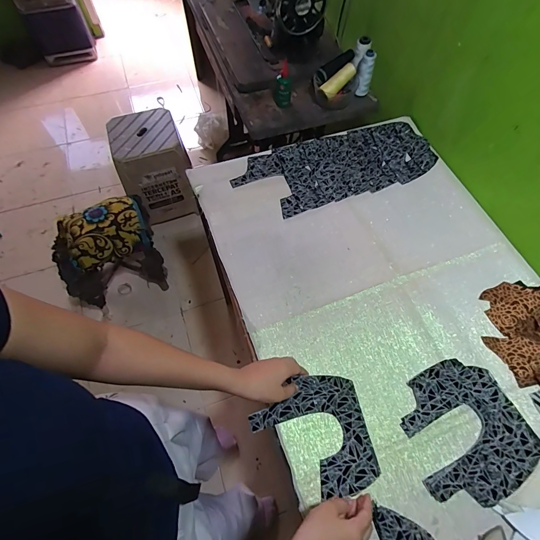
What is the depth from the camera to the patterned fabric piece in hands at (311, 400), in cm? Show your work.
Edge pixels: (292, 378), (378, 477)
True span parallel to the image plane ~ 20.9 cm
Apparent span = sqrt((378 - 292)**2 + (477 - 378)**2) = 131 px
Focal length ~ 330 px
Distance from the camera = focal length * true span / apparent span = 330 * 20.9 / 131 = 52.6 cm
